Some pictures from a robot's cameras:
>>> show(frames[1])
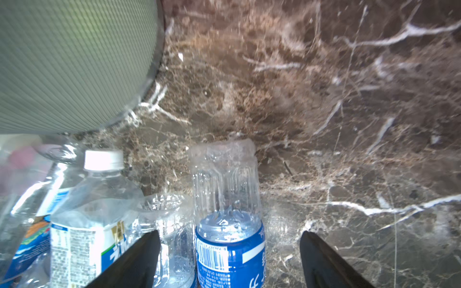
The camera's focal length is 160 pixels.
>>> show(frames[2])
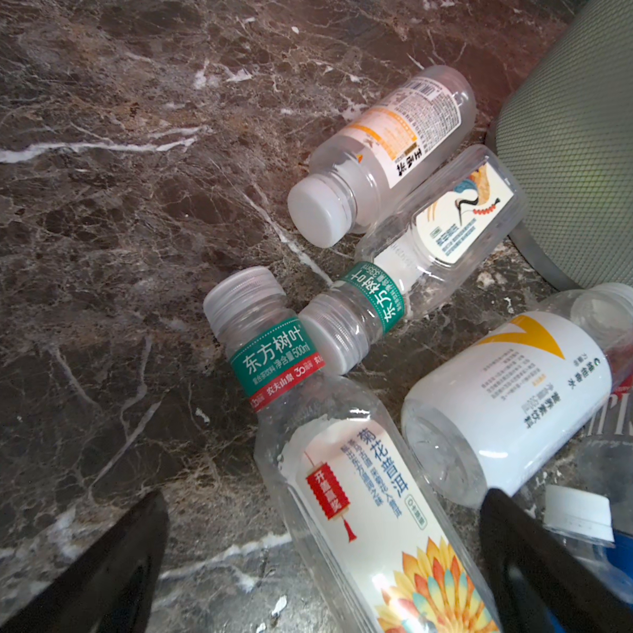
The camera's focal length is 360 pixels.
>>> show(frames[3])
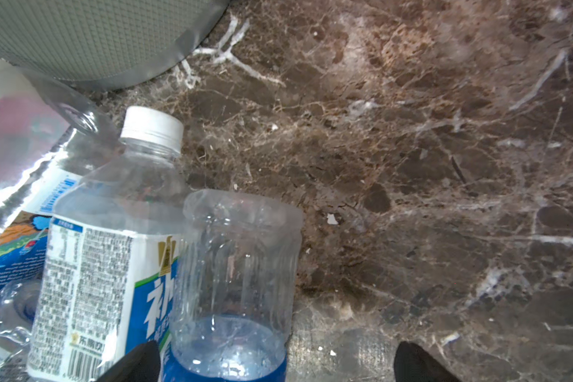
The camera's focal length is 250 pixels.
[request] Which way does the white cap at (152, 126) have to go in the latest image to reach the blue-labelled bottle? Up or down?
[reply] Down
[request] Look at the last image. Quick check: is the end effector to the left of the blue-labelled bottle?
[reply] No
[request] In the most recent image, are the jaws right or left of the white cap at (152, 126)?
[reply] Right
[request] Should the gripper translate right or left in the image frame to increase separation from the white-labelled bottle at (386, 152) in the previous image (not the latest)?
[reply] Left
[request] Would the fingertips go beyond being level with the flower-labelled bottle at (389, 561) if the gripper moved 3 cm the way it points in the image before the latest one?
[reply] Yes
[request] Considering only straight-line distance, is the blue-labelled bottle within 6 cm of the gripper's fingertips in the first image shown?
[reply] Yes
